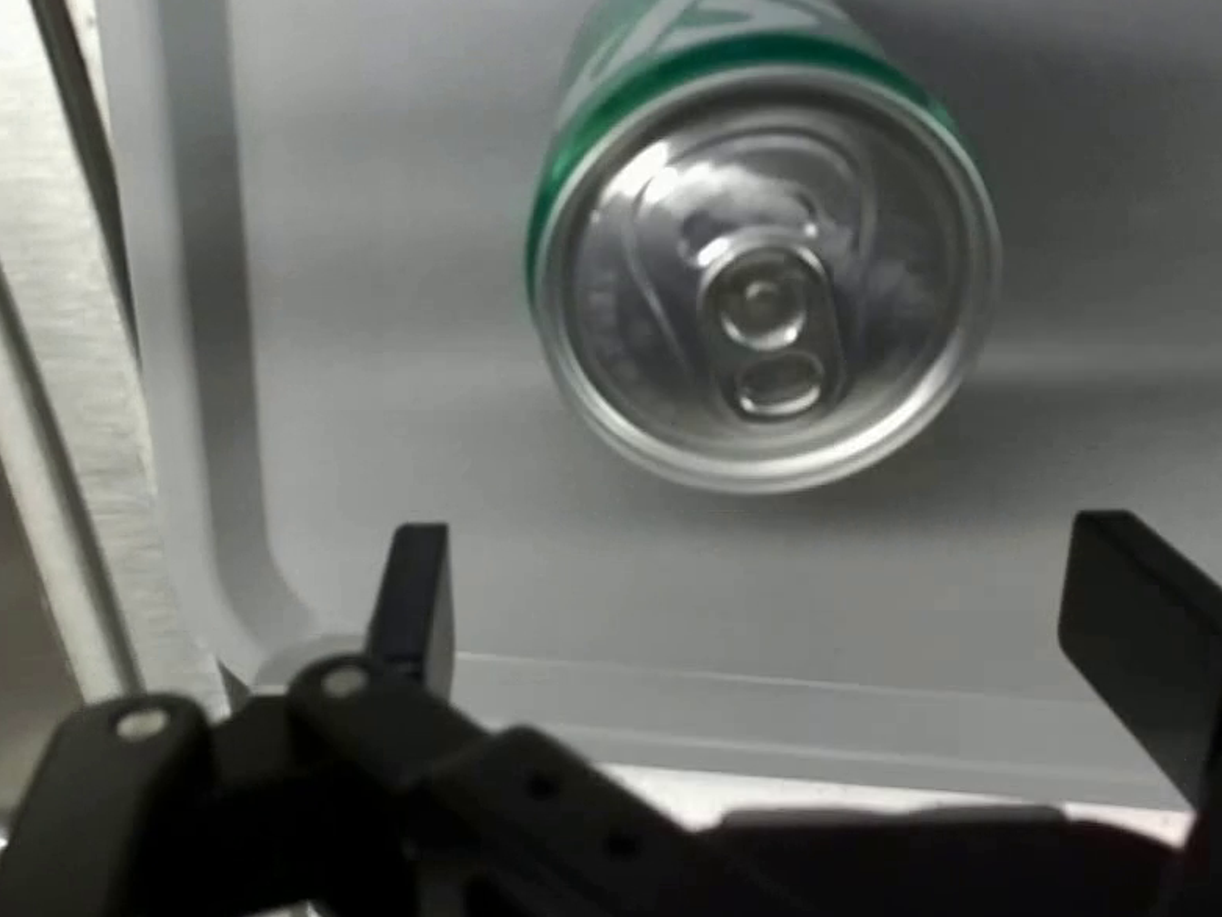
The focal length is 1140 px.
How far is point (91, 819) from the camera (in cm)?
9.5
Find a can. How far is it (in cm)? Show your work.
Position in the image: (759, 233)
Edge pixels: (573, 405), (902, 72)
Apparent size = √((902 − 573)² + (405 − 72)²) = 468 px
True size ≈ 5.6 cm
Depth = focal length × true size / apparent size = 1140 × 5.6 / 468 = 13.6 cm
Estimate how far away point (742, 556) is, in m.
0.282
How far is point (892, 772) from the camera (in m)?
0.295
